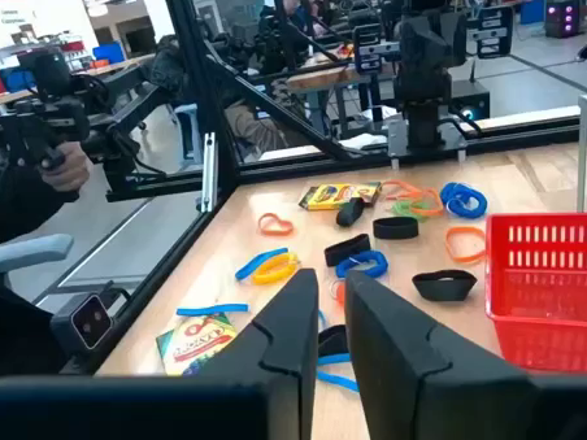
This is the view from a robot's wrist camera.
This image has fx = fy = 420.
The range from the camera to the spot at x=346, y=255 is 48.0 cm.
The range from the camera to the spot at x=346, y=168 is 74.7 cm.
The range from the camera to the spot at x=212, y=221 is 68.6 cm.
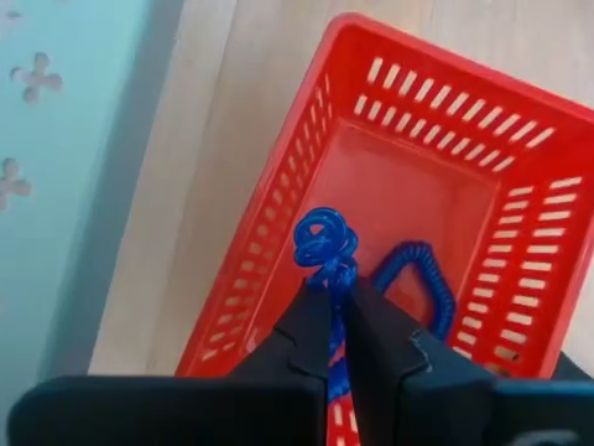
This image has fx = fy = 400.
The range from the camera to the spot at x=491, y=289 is 16.9 cm.
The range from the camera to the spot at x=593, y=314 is 18.7 cm.
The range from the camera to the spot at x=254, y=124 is 19.6 cm.
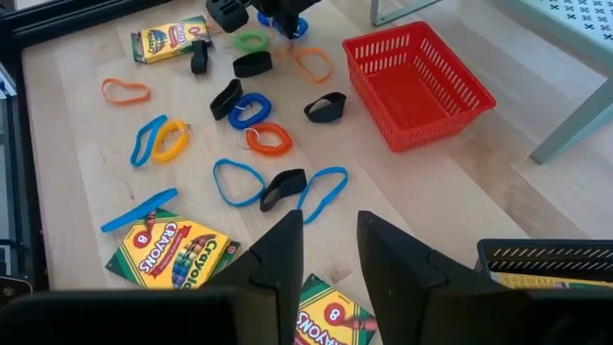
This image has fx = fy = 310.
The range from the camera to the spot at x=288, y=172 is 32.7 cm.
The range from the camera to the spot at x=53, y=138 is 38.9 cm.
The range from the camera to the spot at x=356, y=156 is 35.6 cm.
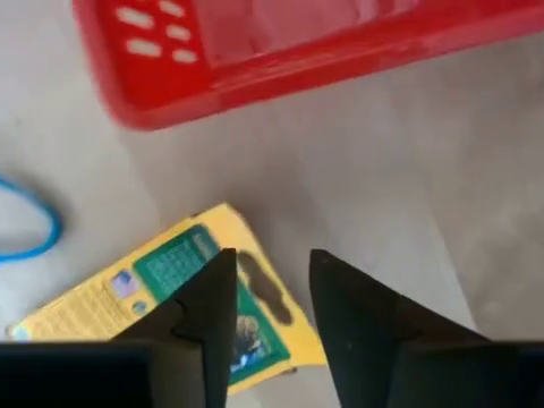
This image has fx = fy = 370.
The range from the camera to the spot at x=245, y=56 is 12.2 cm.
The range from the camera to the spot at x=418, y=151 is 13.1 cm.
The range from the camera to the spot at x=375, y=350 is 6.9 cm.
